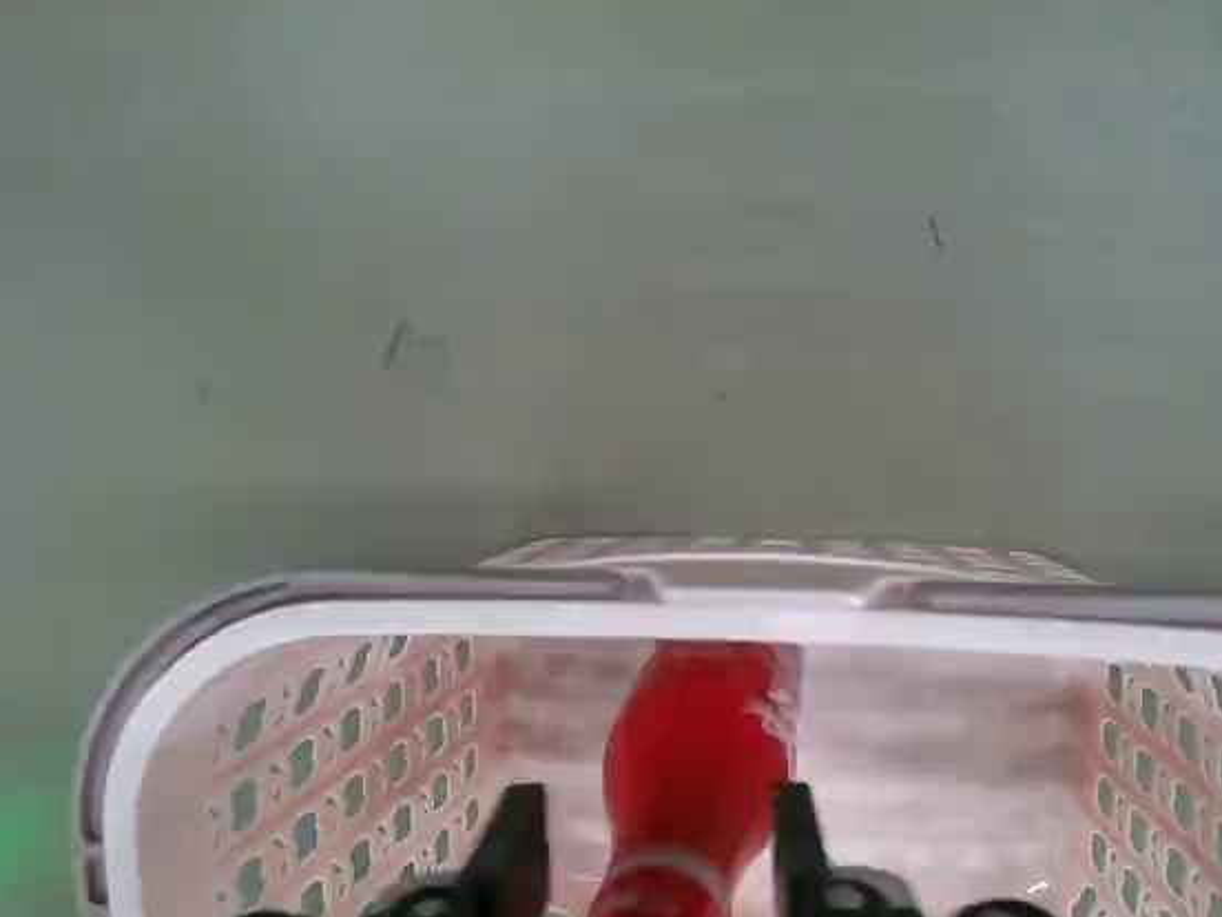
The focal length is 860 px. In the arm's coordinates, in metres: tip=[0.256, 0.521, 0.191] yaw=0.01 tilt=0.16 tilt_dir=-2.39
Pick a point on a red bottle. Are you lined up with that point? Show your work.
Red bottle: pixel (705, 727)
Where the gripper would land: (664, 815)
Error right in the image: about 0.006 m
Error up in the image: about 0.010 m
Image right, in the arm's axes = (cos(yaw), sin(yaw)) = (cos(0.01), sin(0.01)) = (1.000, 0.010)
Image up, in the arm's axes = (-sin(yaw), cos(yaw)) = (-0.010, 1.000)
Move = error right * image right + error up * image up = 0.006 * (1.000, 0.010) + 0.010 * (-0.010, 1.000) = (0.006, 0.010) m
New position = tip + move = (0.256, 0.521) + (0.006, 0.010) = (0.262, 0.531) m
Distance to move = sqrt(0.006^2 + 0.010^2) = 0.012 m
Lined up (within 0.02 m)? 0.012 < 0.02, so yes
